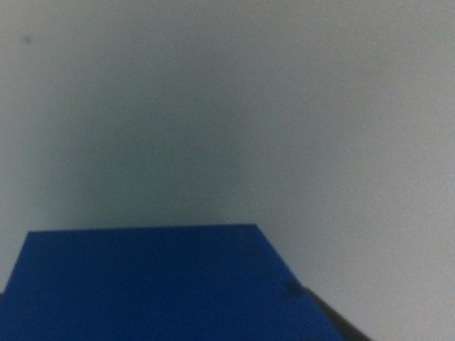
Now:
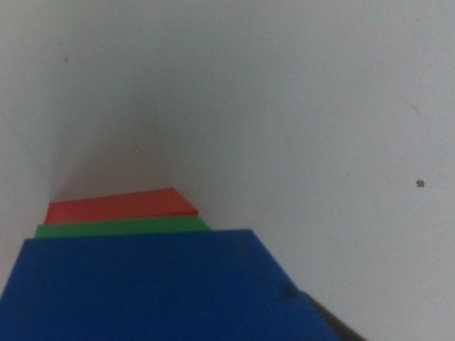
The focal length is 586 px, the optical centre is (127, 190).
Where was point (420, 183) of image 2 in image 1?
out of view
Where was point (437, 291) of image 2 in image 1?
out of view
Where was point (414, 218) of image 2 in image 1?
out of view
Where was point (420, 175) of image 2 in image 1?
out of view
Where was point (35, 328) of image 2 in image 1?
on the gripper
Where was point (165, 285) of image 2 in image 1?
on the gripper
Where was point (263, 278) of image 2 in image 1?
on the gripper
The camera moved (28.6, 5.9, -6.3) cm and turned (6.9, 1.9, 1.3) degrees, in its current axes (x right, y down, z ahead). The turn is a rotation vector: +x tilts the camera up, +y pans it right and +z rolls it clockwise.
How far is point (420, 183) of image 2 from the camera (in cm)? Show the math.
Match in image 1: out of view, so can't triangulate
Estimated depth ~ 24.3 cm
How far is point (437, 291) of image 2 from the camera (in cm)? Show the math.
Match in image 1: out of view, so can't triangulate
Estimated depth ~ 25.1 cm
